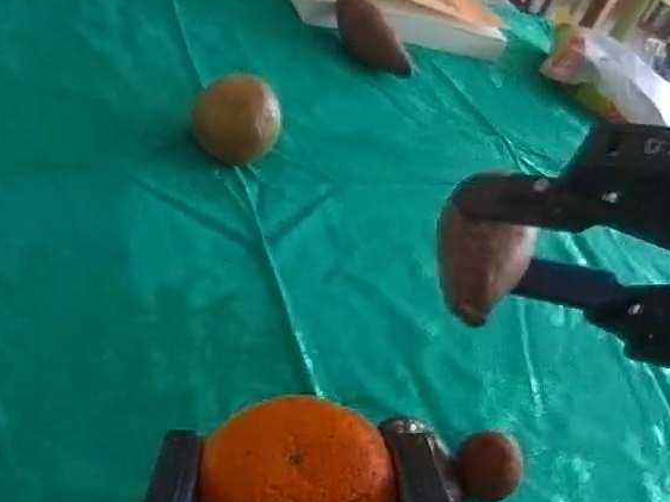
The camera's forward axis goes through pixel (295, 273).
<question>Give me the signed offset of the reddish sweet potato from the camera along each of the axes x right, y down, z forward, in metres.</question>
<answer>(0.067, 0.004, 0.265)</answer>
